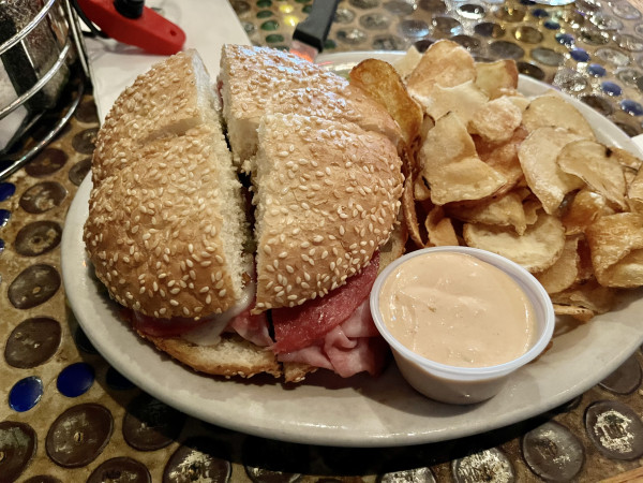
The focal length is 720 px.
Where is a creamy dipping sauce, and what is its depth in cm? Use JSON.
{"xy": [458, 310], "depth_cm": 26.7}
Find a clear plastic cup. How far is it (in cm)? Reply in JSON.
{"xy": [466, 376], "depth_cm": 25.1}
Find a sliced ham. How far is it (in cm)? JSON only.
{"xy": [346, 347], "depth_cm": 27.5}
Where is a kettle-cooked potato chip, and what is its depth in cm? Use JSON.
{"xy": [522, 246], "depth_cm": 30.8}
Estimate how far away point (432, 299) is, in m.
0.271
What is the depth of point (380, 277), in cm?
28.3
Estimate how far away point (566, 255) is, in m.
0.308
